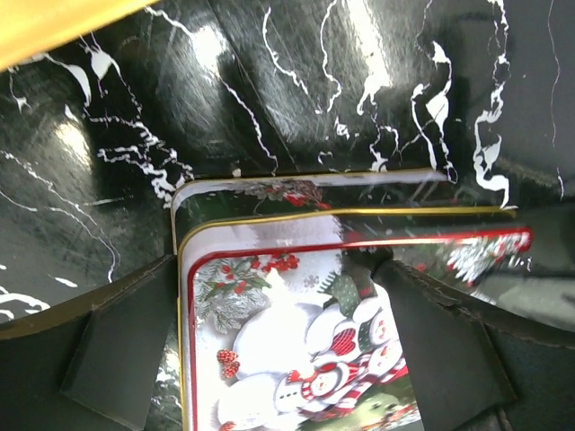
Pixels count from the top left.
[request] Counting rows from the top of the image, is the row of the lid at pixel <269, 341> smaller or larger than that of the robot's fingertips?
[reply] larger
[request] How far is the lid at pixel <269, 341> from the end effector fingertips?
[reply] approx. 35 millimeters
